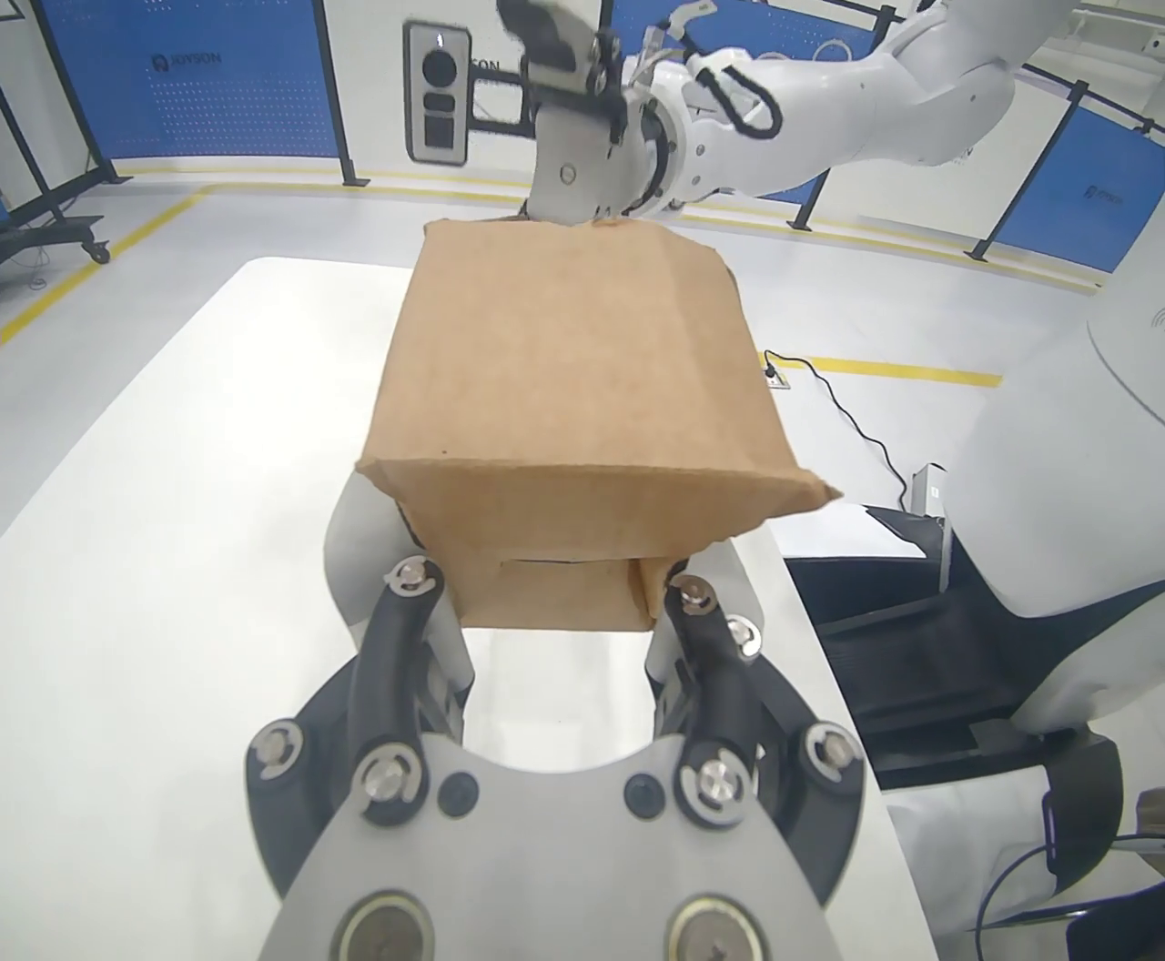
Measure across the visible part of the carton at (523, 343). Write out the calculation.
True size ≈ 9.5 cm
Opposite edges: (439, 221), (674, 561)
Apparent size = √((674 − 439)² + (561 − 221)²) = 413 px
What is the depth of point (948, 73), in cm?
27.6
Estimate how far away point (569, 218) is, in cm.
23.0
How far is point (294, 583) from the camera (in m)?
0.290
